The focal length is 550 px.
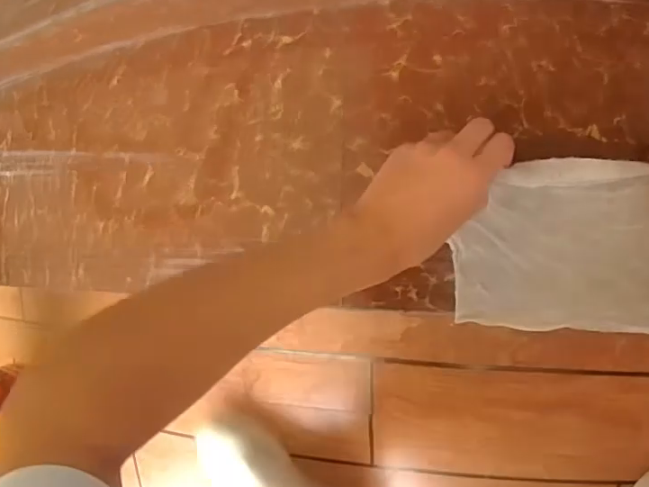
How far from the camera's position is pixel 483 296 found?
1.666 ft

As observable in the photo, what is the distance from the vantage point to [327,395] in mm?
756

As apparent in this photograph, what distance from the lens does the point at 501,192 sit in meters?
0.48

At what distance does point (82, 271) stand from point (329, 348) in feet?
1.20

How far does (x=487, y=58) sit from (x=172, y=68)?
37.2 cm

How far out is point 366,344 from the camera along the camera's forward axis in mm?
729

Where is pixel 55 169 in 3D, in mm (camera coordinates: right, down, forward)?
(-398, -111, 729)

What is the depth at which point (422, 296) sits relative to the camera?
532mm

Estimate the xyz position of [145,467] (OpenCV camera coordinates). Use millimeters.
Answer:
(-359, 395, 944)

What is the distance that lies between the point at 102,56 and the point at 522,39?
52.8 centimetres

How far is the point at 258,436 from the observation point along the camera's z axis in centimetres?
79.1

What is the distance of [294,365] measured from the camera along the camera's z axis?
2.523ft

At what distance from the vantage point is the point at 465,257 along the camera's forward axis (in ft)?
1.67

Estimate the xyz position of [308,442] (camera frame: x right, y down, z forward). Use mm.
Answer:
(-32, 281, 761)

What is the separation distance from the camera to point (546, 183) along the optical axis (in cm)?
44.3
